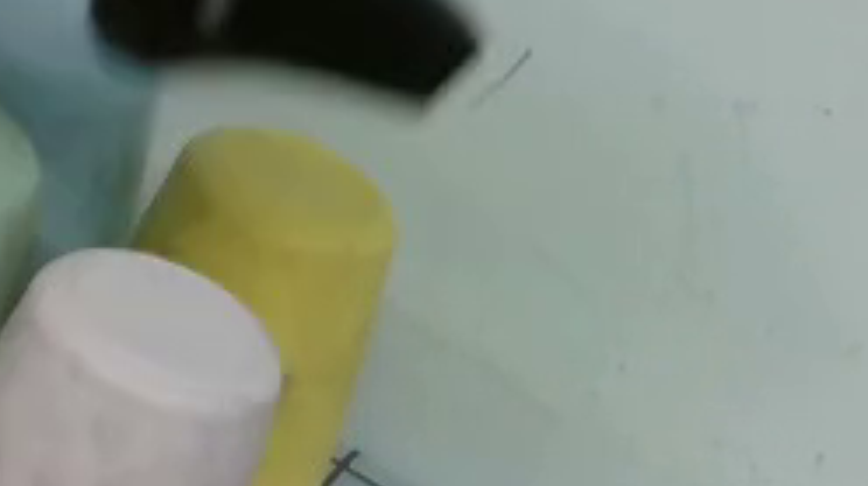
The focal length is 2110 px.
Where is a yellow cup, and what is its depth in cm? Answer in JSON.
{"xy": [257, 211], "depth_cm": 44.5}
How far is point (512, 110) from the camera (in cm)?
53.0
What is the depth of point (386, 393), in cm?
58.2
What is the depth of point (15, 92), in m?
0.44
